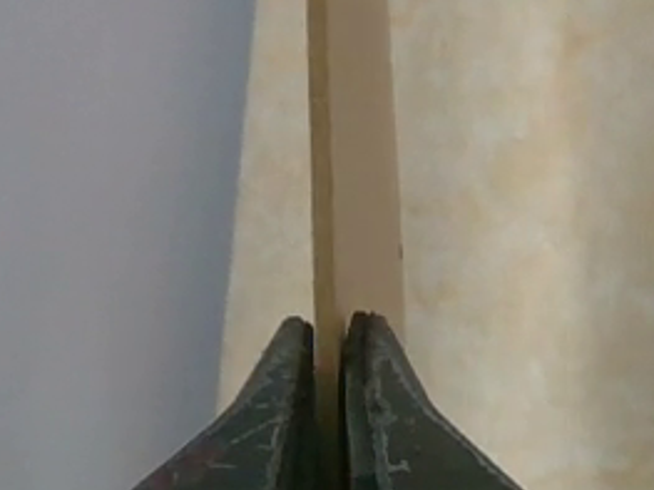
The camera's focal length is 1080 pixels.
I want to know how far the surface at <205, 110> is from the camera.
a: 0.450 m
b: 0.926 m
b
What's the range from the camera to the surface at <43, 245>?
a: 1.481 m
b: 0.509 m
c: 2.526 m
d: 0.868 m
d
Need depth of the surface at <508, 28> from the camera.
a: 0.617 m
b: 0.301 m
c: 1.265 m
a
